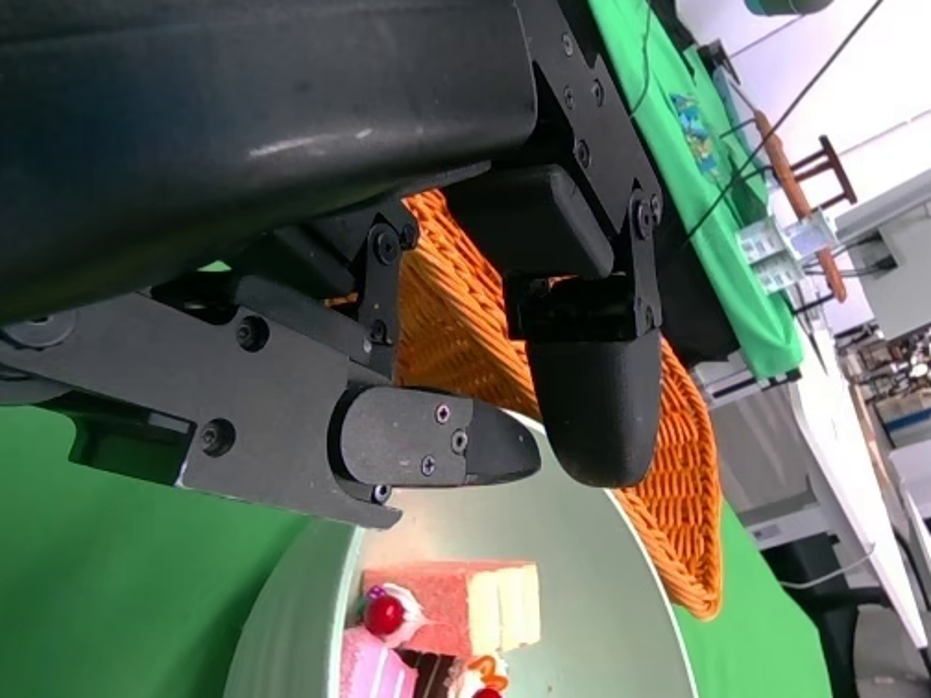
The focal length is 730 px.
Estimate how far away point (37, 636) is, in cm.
19.8
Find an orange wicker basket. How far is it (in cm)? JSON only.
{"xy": [455, 348], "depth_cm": 32.9}
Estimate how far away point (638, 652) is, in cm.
33.4
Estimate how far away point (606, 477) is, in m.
0.159
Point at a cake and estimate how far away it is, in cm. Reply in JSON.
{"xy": [479, 606], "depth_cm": 27.8}
